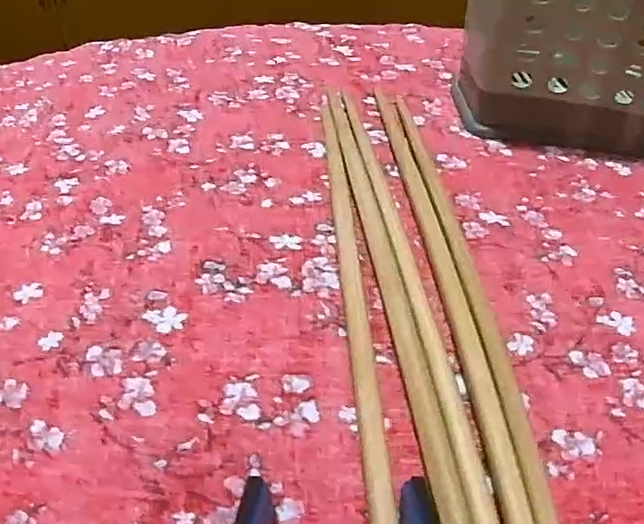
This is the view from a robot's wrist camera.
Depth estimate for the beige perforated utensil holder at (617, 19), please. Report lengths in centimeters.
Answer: approximately 19.9 centimeters
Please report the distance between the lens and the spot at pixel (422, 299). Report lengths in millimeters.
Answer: approximately 164 millimeters
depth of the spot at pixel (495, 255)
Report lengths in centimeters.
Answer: approximately 18.7 centimeters
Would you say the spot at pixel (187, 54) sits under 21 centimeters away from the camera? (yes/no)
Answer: no
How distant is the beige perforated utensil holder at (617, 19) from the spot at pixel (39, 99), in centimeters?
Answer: approximately 30.6 centimeters
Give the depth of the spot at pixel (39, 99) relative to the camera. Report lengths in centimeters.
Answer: approximately 28.9 centimeters
